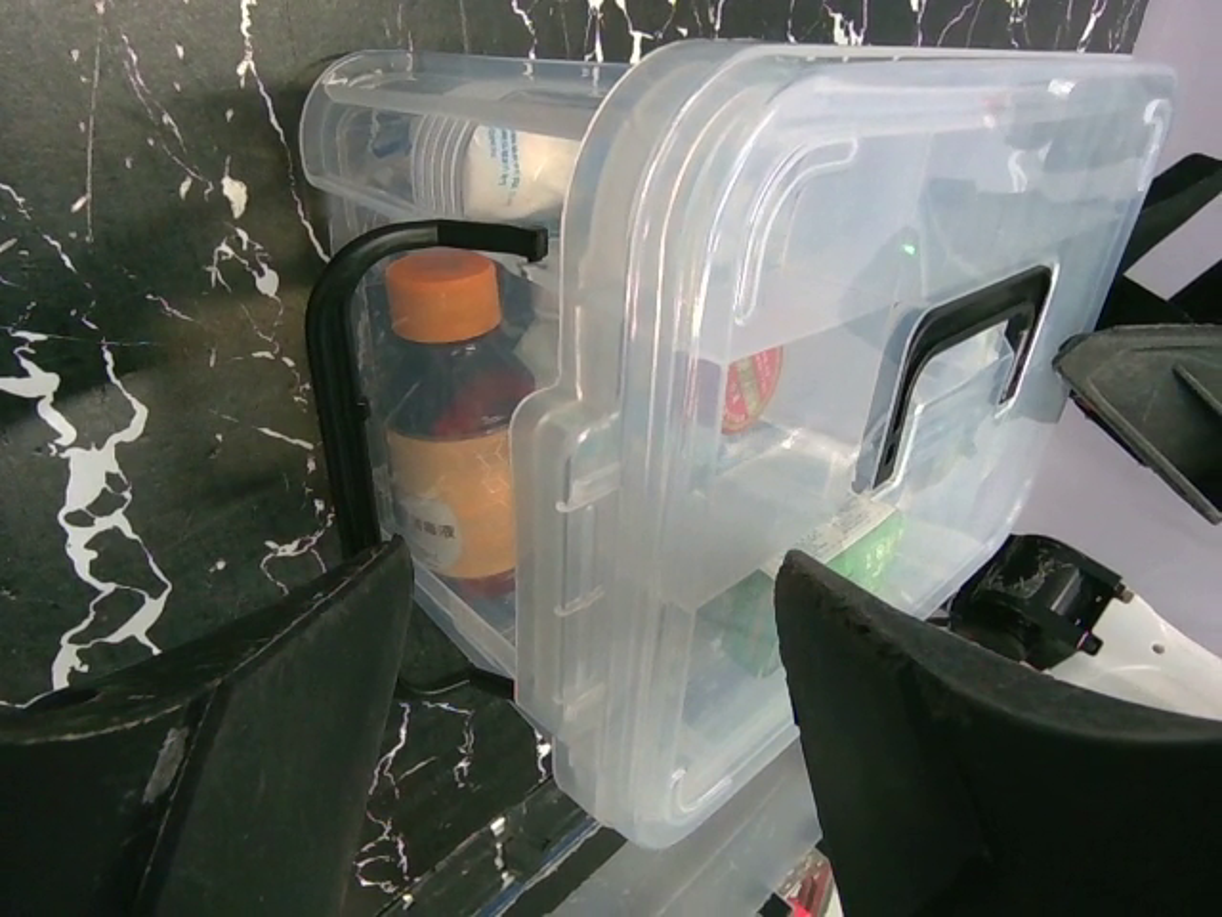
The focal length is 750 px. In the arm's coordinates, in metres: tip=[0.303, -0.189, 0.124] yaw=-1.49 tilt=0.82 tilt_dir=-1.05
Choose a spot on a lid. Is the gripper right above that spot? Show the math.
Lid: pixel (898, 228)
Going straight down, the gripper lands at: (588, 558)
Error right in the image ≈ 0.049 m
Error up in the image ≈ 0.061 m
Image right, in the arm's axes = (cos(yaw), sin(yaw)) = (cos(-1.49), sin(-1.49)) = (0.081, -0.997)
Image up, in the arm's axes = (-sin(yaw), cos(yaw)) = (0.997, 0.081)
Move = error right * image right + error up * image up = 0.049 * (0.081, -0.997) + 0.061 * (0.997, 0.081) = (0.065, -0.044) m
New position = tip + move = (0.303, -0.189) + (0.065, -0.044) = (0.368, -0.233) m
Length of the move = sqrt(0.065^2 + (-0.044)^2) = 0.078 m
Lined up (within 0.02 m)? 0.078 >= 0.02, so no
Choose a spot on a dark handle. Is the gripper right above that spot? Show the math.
Dark handle: pixel (1016, 300)
Going straight down, the gripper lands at: (588, 558)
Error right in the image ≈ 0.116 m
Error up in the image ≈ 0.033 m
Image right, in the arm's axes = (cos(yaw), sin(yaw)) = (cos(-1.49), sin(-1.49)) = (0.081, -0.997)
Image up, in the arm's axes = (-sin(yaw), cos(yaw)) = (0.997, 0.081)
Move = error right * image right + error up * image up = 0.116 * (0.081, -0.997) + 0.033 * (0.997, 0.081) = (0.042, -0.113) m
New position = tip + move = (0.303, -0.189) + (0.042, -0.113) = (0.345, -0.302) m
Length of the move = sqrt(0.042^2 + (-0.113)^2) = 0.121 m
Lined up (within 0.02 m)? 0.121 >= 0.02, so no
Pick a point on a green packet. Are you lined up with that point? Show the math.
Green packet: pixel (860, 543)
Going straight down, the gripper lands at: (588, 558)
Error right in the image ≈ 0.064 m
Error up in the image ≈ -0.016 m
Image right, in the arm's axes = (cos(yaw), sin(yaw)) = (cos(-1.49), sin(-1.49)) = (0.081, -0.997)
Image up, in the arm's axes = (-sin(yaw), cos(yaw)) = (0.997, 0.081)
Move = error right * image right + error up * image up = 0.064 * (0.081, -0.997) + (-0.016) * (0.997, 0.081) = (-0.011, -0.065) m
New position = tip + move = (0.303, -0.189) + (-0.011, -0.065) = (0.292, -0.254) m
Length of the move = sqrt((-0.011)^2 + (-0.065)^2) = 0.066 m
Lined up (within 0.02 m)? 0.066 >= 0.02, so no
